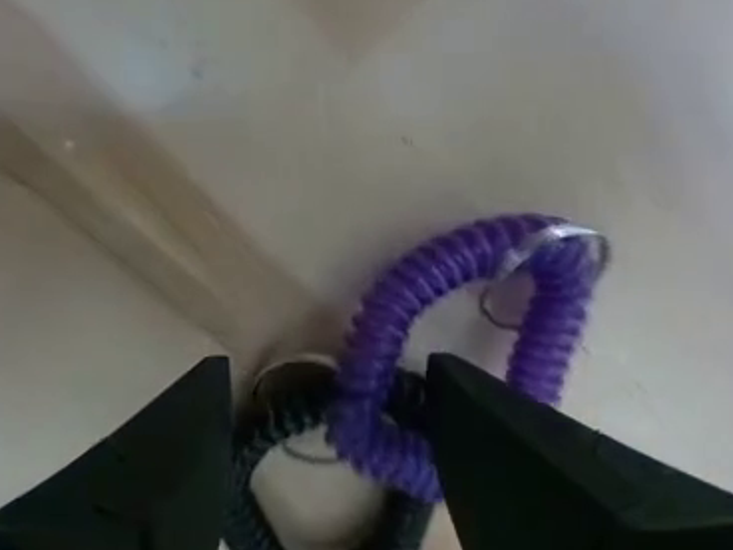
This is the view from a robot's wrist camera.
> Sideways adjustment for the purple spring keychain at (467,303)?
right by 2.5 cm
